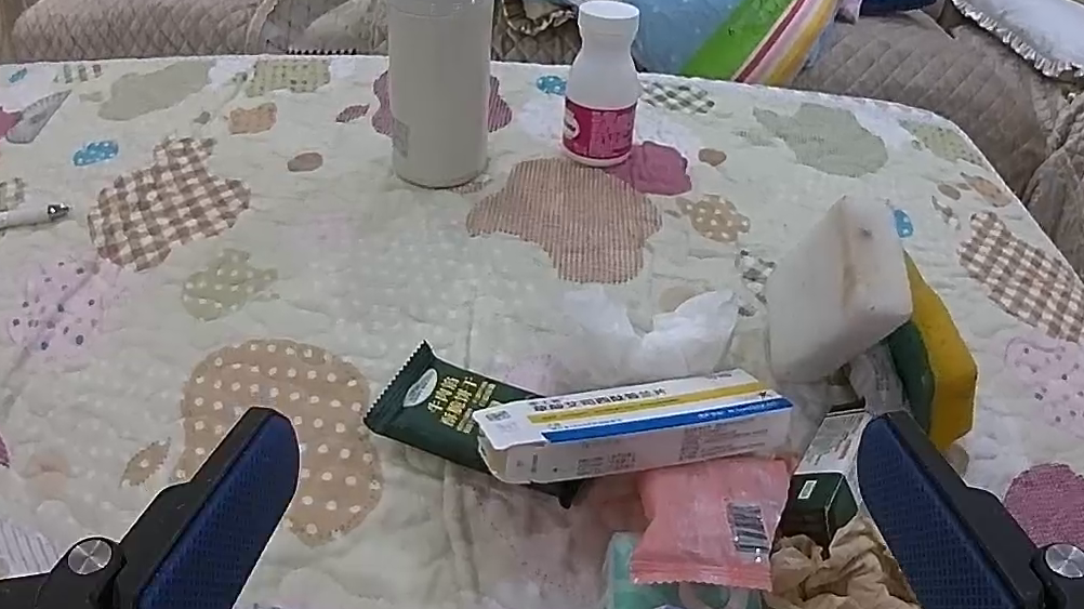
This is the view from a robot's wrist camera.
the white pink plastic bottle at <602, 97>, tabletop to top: 10.4 centimeters.
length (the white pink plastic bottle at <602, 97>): 11.1 centimeters.
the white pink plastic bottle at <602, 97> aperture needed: 4.7 centimeters.
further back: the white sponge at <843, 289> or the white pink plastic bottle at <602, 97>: The white pink plastic bottle.
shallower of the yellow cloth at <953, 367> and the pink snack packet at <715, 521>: The pink snack packet.
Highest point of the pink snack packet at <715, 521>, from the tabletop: 4.7 centimeters.
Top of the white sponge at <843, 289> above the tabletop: 9.5 centimeters.
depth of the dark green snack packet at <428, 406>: 27.3 centimeters.
